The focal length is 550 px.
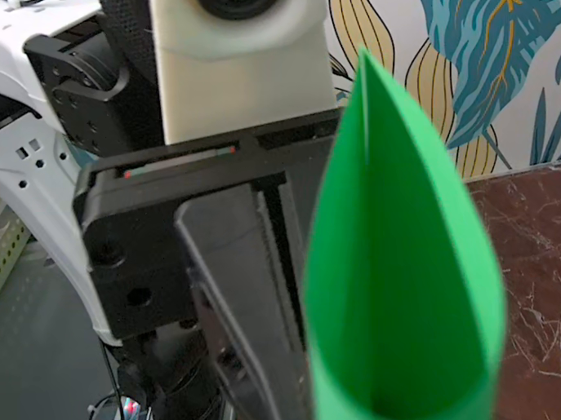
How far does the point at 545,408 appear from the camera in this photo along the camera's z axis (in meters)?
0.530

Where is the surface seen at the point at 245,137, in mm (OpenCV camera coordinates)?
(-9, -20, 163)

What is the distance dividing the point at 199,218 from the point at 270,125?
36mm

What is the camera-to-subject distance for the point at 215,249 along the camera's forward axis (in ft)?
0.456

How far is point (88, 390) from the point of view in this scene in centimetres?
71.2

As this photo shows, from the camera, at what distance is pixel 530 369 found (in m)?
0.560

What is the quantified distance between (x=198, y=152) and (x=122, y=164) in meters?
0.020

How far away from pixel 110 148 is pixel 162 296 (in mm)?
120

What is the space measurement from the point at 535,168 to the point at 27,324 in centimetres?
72.7

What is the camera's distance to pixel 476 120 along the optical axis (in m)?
0.762

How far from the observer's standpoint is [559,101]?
735 millimetres

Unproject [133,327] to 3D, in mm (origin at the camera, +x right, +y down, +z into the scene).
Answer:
(-41, 30, 187)

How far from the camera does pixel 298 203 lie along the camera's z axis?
0.482 ft

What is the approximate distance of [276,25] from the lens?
0.124 m

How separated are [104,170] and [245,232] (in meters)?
0.048

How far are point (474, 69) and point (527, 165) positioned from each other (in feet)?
0.651

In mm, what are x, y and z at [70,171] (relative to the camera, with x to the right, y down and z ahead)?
(-165, -35, 498)

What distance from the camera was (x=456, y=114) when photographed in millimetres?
759
